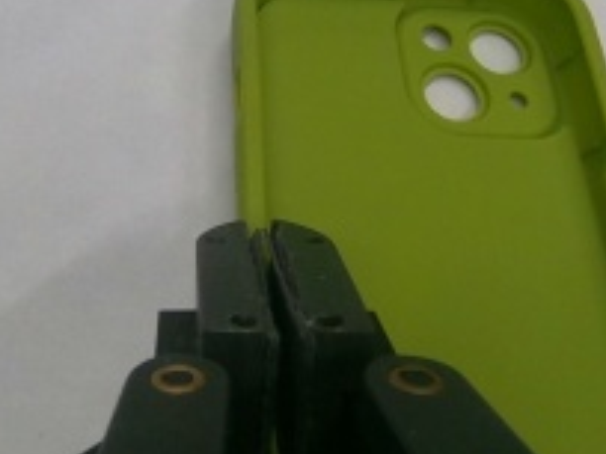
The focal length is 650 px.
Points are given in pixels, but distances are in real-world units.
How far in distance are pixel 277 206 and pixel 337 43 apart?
4.1 centimetres

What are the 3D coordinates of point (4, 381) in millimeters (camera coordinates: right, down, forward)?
(-52, 27, 105)

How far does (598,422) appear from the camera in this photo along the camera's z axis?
4.63 inches

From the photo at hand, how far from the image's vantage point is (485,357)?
0.116m

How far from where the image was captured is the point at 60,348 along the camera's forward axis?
0.109 metres

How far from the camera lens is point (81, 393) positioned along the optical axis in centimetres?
10.7

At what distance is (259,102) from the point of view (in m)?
0.114

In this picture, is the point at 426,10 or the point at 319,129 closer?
the point at 319,129

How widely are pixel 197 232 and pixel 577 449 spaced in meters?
0.075

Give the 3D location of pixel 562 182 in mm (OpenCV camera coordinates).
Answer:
(50, -9, 138)

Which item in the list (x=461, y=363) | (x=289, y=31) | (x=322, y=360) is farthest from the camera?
(x=289, y=31)

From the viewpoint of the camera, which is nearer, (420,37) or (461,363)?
(461,363)

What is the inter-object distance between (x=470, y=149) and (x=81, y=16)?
0.286 feet

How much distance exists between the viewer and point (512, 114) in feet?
0.469

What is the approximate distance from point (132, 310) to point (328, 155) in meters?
0.047

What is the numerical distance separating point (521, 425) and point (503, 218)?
3.8cm

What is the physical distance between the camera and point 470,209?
0.420ft

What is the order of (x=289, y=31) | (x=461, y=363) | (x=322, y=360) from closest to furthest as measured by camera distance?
(x=322, y=360), (x=461, y=363), (x=289, y=31)

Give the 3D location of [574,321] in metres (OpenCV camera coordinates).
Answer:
(0.048, 0.017, 0.124)

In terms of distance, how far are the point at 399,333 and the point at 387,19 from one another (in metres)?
0.070

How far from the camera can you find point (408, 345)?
113 millimetres

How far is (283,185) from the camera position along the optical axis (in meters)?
0.119
